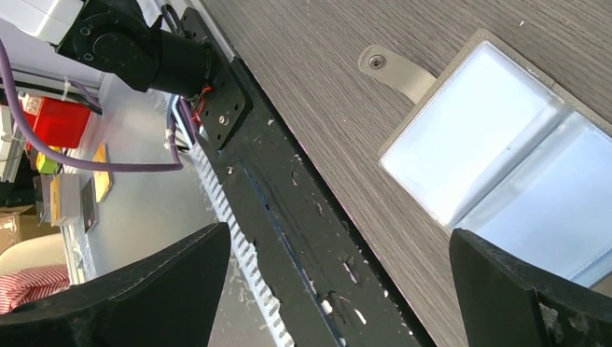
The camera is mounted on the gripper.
the card holder @ column 524, row 170 distance to camera:
21 cm
the point at column 478, row 284 vs the point at column 33, row 284 nearer camera:
the point at column 478, row 284
the point at column 138, row 156 camera range:
61 cm
the point at column 289, row 274/the point at column 429, row 202 farther from lens:
the point at column 289, row 274
the point at column 468, row 173 z distance from camera:
22 cm
depth to the point at column 137, row 315:
9 cm
